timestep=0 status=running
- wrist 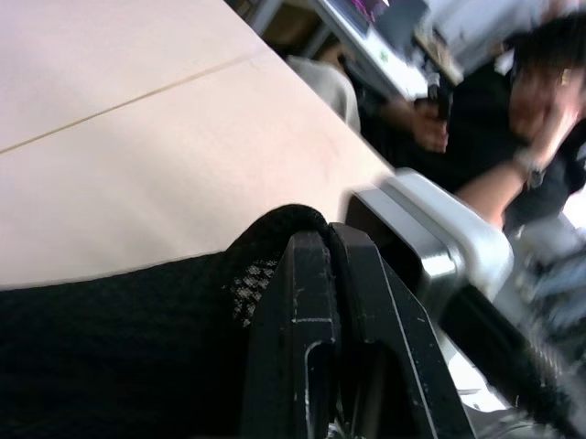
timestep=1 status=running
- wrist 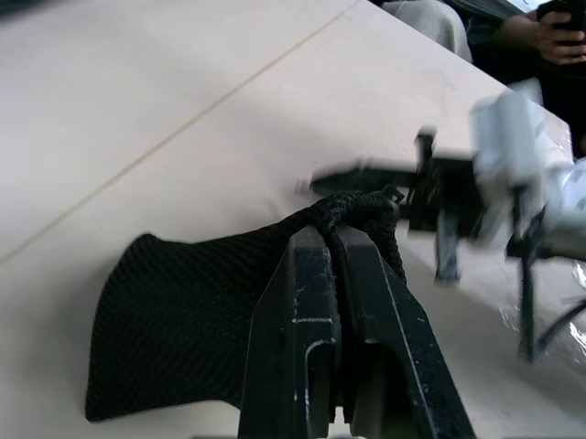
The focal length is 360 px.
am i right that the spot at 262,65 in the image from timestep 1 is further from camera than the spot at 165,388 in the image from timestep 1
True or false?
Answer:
true
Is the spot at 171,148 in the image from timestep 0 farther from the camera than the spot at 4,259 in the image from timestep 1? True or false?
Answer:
true
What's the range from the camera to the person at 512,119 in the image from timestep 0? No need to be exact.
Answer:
0.85 m
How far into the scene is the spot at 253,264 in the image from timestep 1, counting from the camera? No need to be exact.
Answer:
0.12 m
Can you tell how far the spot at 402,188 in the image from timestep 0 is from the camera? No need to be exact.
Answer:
0.13 m
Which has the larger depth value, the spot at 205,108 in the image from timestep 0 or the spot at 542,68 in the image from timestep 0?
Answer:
the spot at 542,68 in the image from timestep 0
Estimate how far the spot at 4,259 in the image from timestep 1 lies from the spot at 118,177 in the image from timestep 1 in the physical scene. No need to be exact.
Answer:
0.08 m
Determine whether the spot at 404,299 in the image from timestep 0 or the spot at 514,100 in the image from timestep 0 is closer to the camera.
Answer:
the spot at 404,299 in the image from timestep 0
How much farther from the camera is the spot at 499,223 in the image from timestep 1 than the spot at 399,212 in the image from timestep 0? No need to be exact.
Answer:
0.08 m
